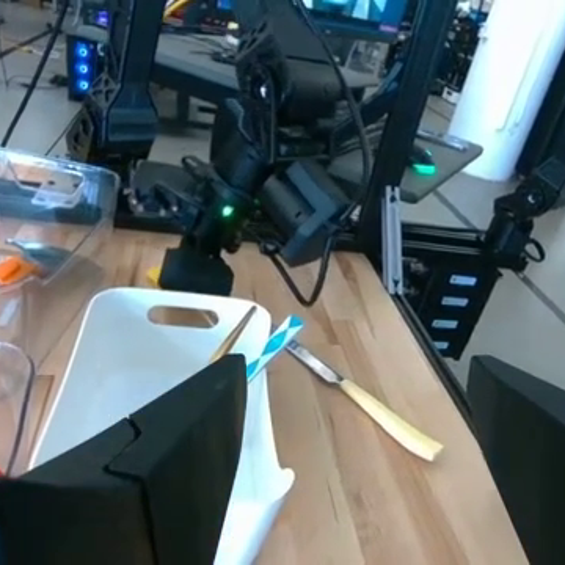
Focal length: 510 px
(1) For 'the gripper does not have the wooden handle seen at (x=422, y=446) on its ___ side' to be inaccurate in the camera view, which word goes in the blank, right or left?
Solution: right
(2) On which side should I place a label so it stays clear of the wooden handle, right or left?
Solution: left
